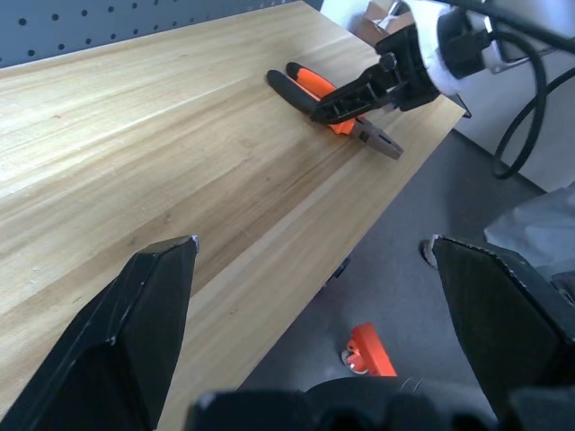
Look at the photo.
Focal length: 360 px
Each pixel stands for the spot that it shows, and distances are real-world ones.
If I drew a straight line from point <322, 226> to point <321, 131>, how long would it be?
The distance is about 11.6 cm.
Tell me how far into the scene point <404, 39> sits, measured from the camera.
26.1 cm from the camera.
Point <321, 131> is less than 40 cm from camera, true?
Yes.
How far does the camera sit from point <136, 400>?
Roughly 6.7 cm.
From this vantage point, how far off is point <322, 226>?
That's 27.1 cm.
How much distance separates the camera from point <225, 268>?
That's 22.5 cm.
